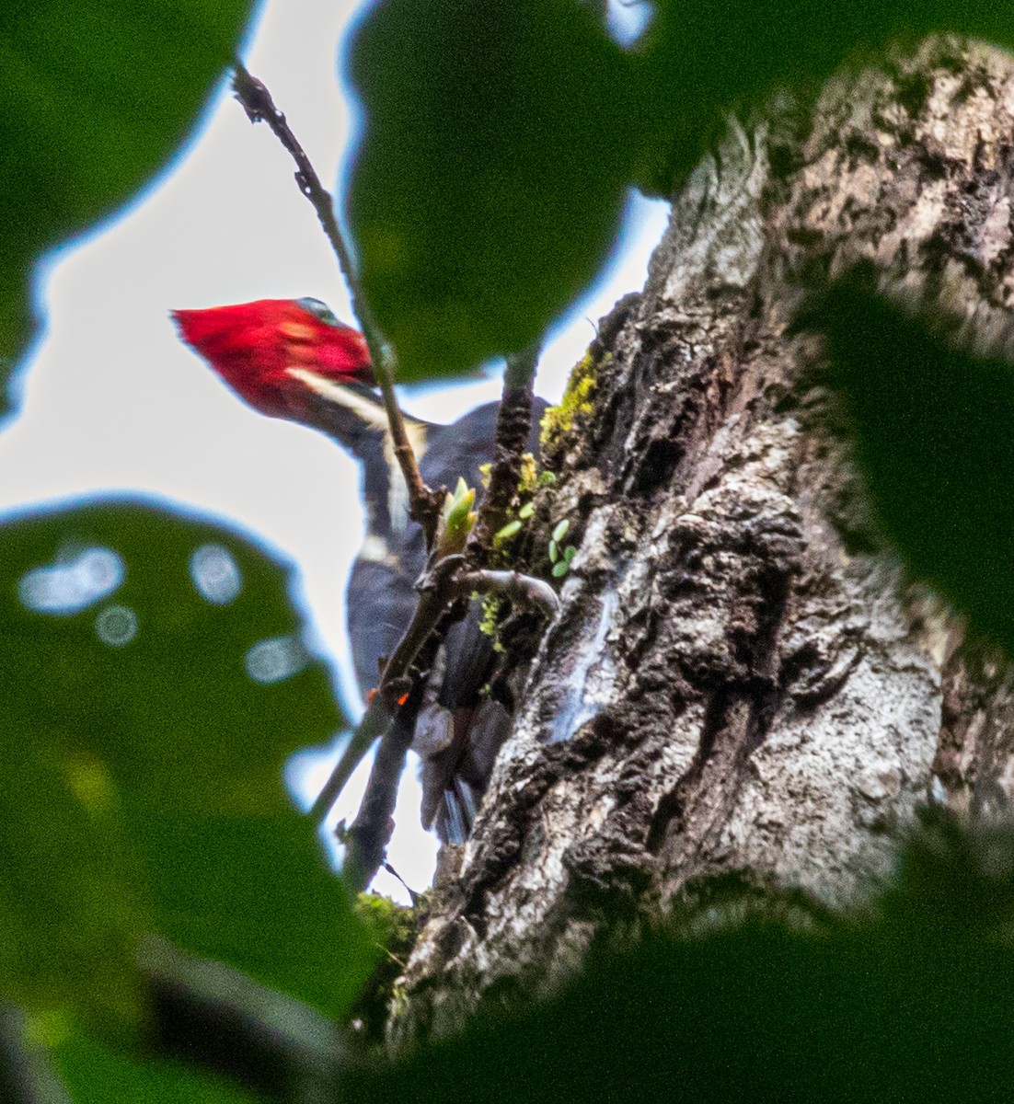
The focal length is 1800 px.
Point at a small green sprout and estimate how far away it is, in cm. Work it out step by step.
Position in the image: (457, 518)
Edges: (450, 554), (464, 480)
Apparent span = √((464 − 450)² + (554 − 480)²) = 75 px
Physical span ≈ 3.4 cm
Depth = focal length × physical span / apparent span = 1800 × 3.4 / 75 = 81.6 cm
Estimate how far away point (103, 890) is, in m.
0.376
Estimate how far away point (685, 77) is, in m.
0.356
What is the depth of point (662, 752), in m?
0.610
